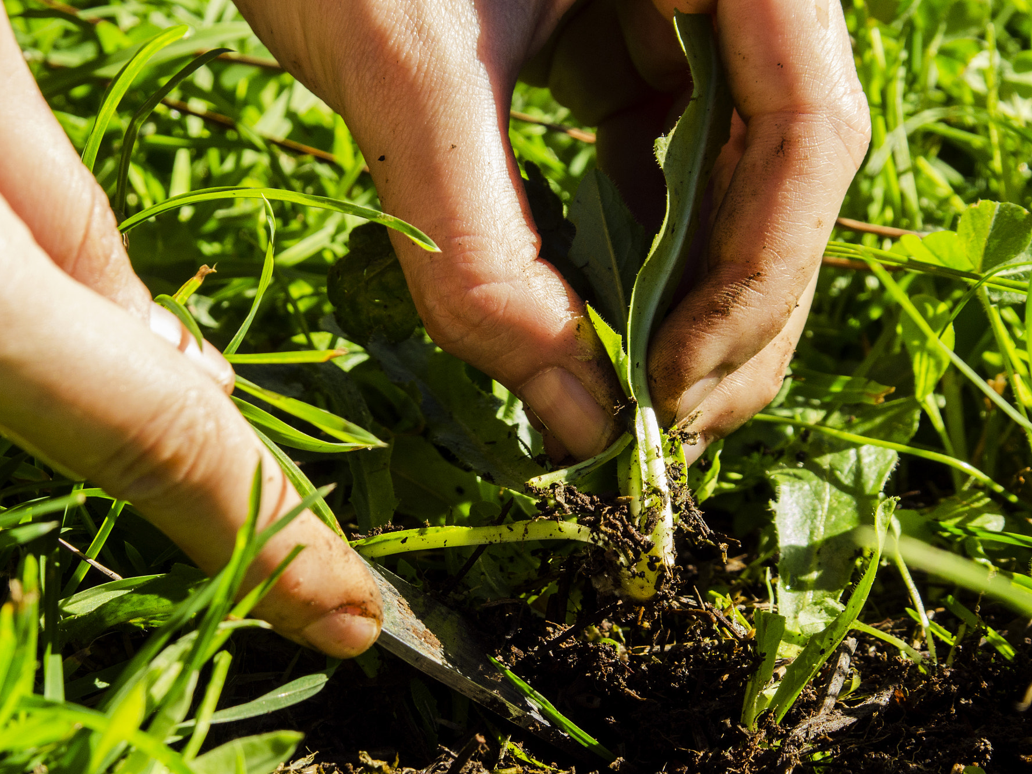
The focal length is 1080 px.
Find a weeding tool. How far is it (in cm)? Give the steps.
Position in the image: (455, 656)
Endpoints: (359, 556), (588, 759)
Apparent size = sqrt((588 - 359)^2 + (759 - 556)^2) = 306 px
Actual size ≈ 4.2 cm
Distance from the camera = focal length * actual size / apparent size = 1080 * 4.2 / 306 = 14.8 cm
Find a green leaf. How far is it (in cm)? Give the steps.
Position in the image: (281, 195)
Endpoints: (123, 222), (431, 239)
Apparent size = sqrt((431 - 123)^2 + (239 - 222)^2) = 308 px
Actual size ≈ 4.2 cm
Distance from the camera = focal length * actual size / apparent size = 1080 * 4.2 / 308 = 14.7 cm
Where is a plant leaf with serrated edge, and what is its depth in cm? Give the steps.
Position in the image: (684, 187)
Endpoints: (637, 398), (712, 23)
Apparent size = sqrt((712 - 637)^2 + (398 - 23)^2) = 382 px
Actual size ≈ 6.1 cm
Distance from the camera = focal length * actual size / apparent size = 1080 * 6.1 / 382 = 17.2 cm
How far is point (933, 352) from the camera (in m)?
0.19
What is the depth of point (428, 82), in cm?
15.5
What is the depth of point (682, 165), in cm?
17.1
